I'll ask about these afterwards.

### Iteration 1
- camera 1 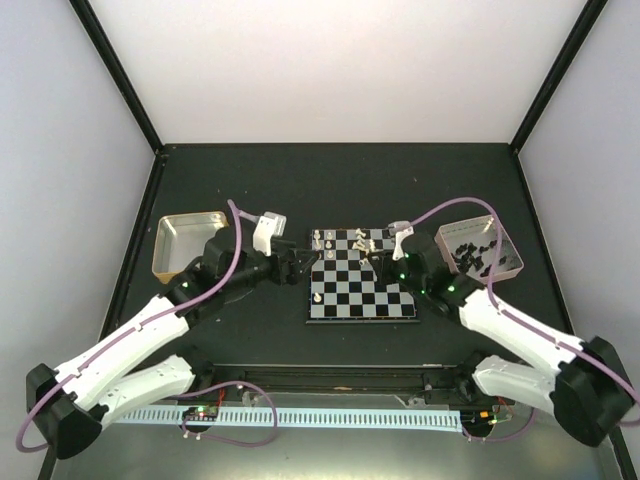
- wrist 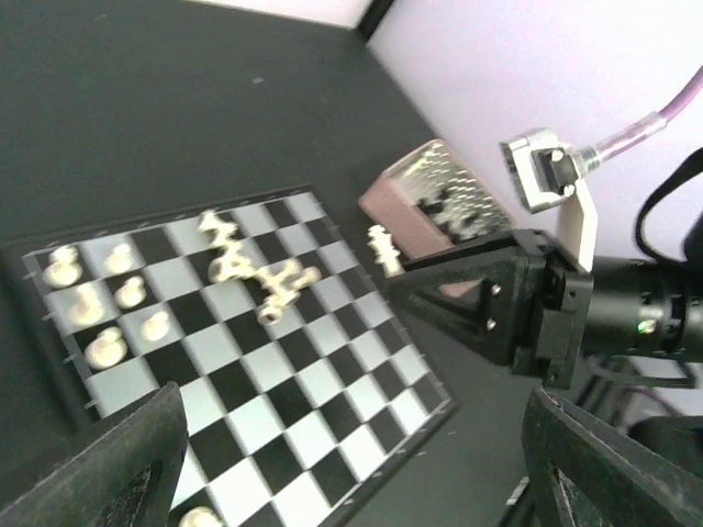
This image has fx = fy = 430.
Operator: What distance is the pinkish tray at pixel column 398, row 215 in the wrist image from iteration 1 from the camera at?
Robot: 50.3 centimetres.
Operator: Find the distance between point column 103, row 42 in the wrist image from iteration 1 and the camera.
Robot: 44.0 centimetres.

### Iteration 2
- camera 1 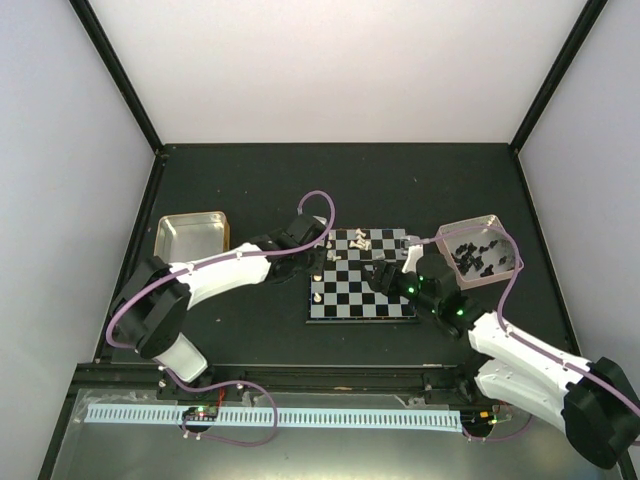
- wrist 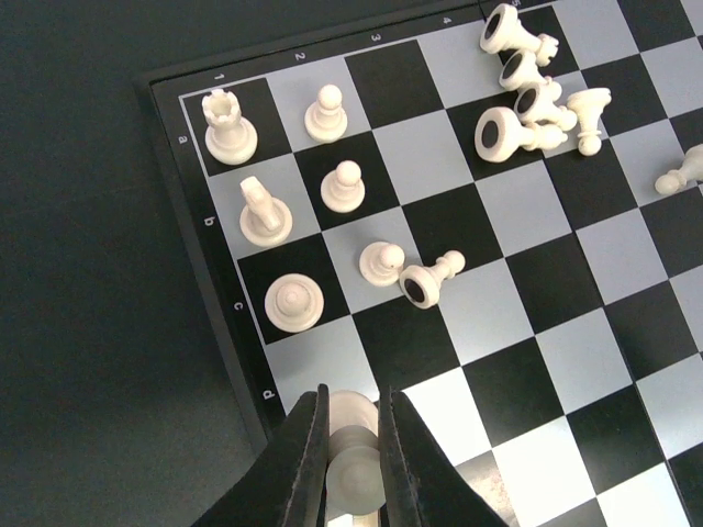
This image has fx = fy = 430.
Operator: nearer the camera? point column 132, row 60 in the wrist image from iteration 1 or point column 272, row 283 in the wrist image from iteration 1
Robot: Point column 272, row 283 in the wrist image from iteration 1.
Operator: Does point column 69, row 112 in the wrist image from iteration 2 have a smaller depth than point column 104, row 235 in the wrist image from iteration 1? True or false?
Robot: True.
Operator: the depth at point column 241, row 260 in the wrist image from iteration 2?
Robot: 15.0 centimetres.
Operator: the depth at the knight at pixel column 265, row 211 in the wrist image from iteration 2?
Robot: 12.7 centimetres.
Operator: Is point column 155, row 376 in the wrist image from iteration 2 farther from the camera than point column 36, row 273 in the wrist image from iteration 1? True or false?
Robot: False.
